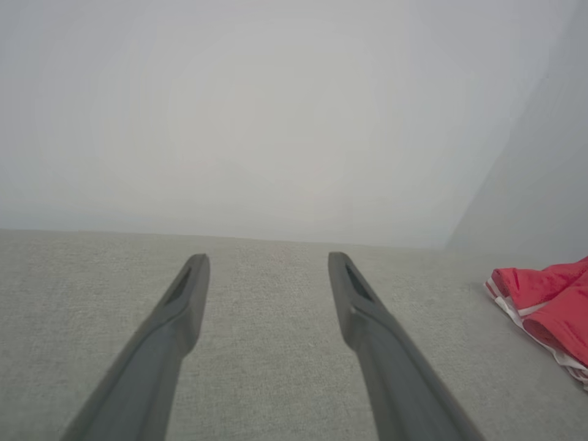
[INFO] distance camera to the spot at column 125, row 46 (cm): 37.6
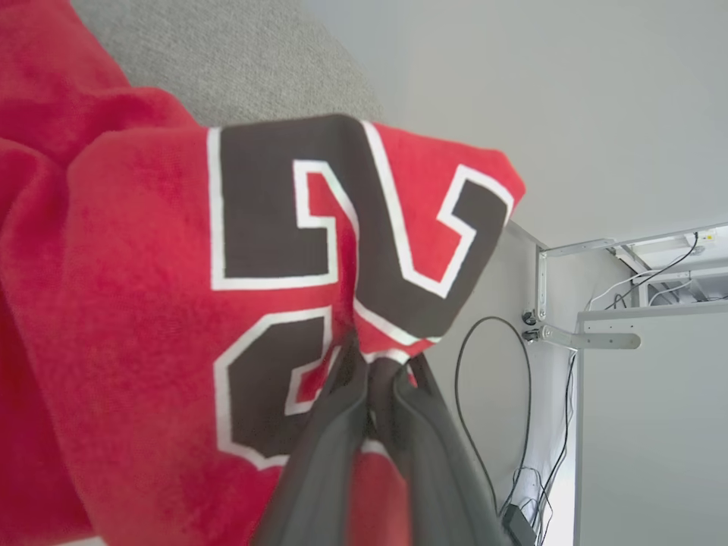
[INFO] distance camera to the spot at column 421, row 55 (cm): 48.8
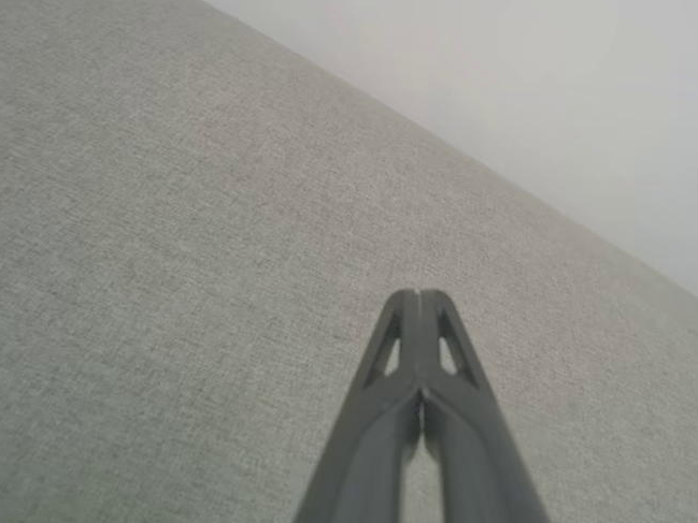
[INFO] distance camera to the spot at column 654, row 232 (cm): 69.1
